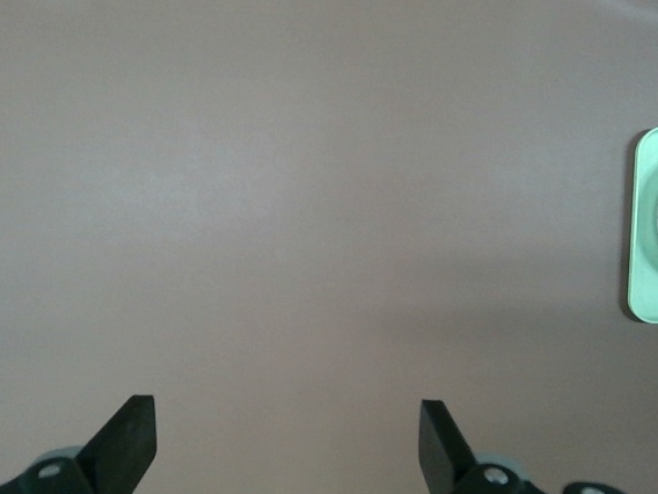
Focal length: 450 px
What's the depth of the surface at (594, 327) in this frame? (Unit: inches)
Approx. 24.8 inches.
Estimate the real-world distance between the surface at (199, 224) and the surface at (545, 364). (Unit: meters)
Approx. 0.526 meters.
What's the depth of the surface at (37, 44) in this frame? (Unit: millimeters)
Approx. 624 millimeters.
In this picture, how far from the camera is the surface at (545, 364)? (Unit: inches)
Approx. 25.0 inches.
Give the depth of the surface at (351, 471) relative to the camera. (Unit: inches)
Approx. 25.4 inches.
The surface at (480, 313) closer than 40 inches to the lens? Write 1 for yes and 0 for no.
1
